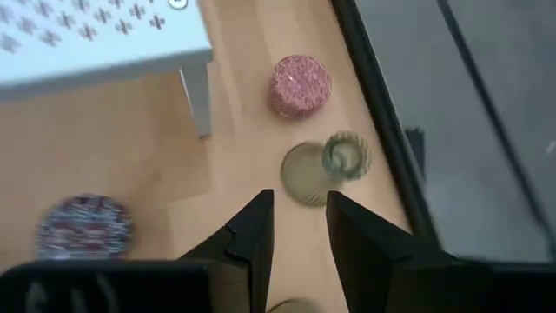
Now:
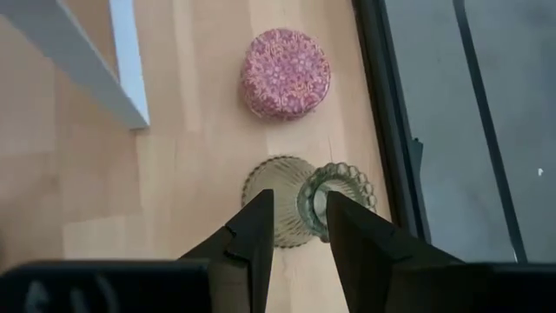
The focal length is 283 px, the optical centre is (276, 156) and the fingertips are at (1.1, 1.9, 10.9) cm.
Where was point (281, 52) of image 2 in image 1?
[295, 70]
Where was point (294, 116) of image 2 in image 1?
[310, 112]
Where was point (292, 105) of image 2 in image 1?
[308, 104]
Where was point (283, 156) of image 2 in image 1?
[305, 143]
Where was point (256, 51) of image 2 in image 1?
[279, 72]
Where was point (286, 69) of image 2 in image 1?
[300, 81]
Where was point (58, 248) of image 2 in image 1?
[166, 222]
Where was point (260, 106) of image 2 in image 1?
[286, 108]
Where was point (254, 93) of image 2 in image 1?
[282, 100]
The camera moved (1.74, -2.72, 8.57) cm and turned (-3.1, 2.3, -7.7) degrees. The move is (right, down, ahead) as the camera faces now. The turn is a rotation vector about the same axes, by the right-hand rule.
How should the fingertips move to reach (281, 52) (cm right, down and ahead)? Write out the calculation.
Same point in image 1: (295, 70)
Lens distortion: small, but the shift is too small to rely on once the turn is undone
Estimated depth ≈ 19.3 cm
Right of the camera = (x - centre x) * depth / focal length = (281 - 276) * 19.3 / 283 = 0.3 cm
Down from the camera = (y - centre y) * depth / focal length = (52 - 156) * 19.3 / 283 = -7.1 cm
Offset = (right, down, depth) - fingertips = (0.3, -7.1, 19.3) - (1.1, 1.9, 10.9) = (-0.8, -9.0, 8.4) cm
Is that point where the fingertips would close? no
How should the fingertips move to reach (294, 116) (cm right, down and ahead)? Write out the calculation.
Same point in image 1: (310, 112)
Lens distortion: small
Without the rotation = (310, 112) rotated by (3.1, -2.3, 7.7) degrees = (305, 101)
Disparity in y = 101 - 116 = -15 px
Pixels from centre = 101 - 156 = -55 px
Depth = (focal length * move down - pixels from centre * move ahead) / disparity = (283 * (-2.72) - (-55) * 8.57) / (-15) = (-769.76 - (-471.35)) / (-15) = -298.41 / (-15) = 19.9 cm
Right of the camera = (x - centre x) * depth / focal length = (294 - 276) * 19.9 / 283 = 1.3 cm
Down from the camera = (y - centre y) * depth / focal length = (116 - 156) * 19.9 / 283 = -2.8 cm
Offset = (right, down, depth) - fingertips = (1.3, -2.8, 19.9) - (1.1, 1.9, 10.9) = (0.2, -4.7, 9.0) cm
Is that point where the fingertips would close? no
